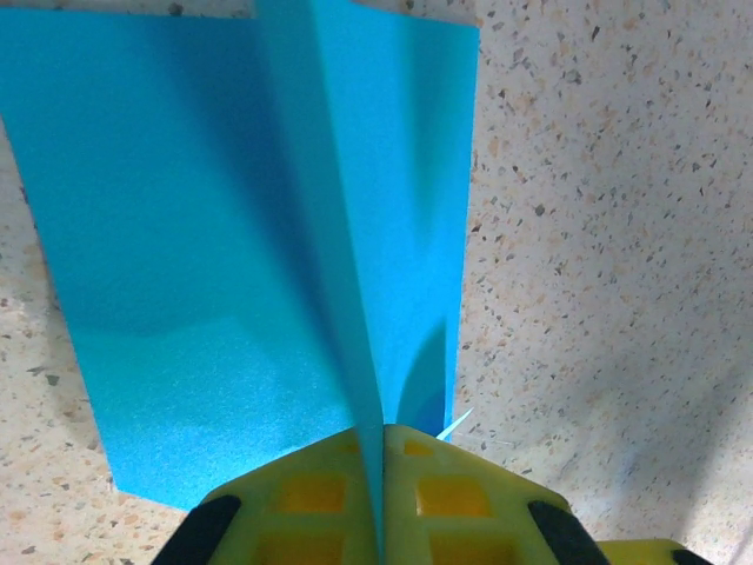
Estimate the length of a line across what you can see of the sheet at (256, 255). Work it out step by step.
Actual size: about 9.6 cm
Edge pixels: (45, 255), (464, 255)
Apparent size = 464 - 45 = 419 px
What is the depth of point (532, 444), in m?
0.179
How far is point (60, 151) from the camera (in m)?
0.078
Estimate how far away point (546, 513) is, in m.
0.060
